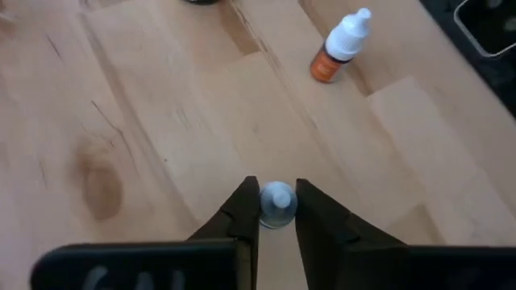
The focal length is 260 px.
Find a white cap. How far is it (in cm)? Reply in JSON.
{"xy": [277, 200], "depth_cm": 8.8}
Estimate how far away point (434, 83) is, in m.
0.174
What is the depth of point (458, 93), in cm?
17.5
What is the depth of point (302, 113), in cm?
15.2
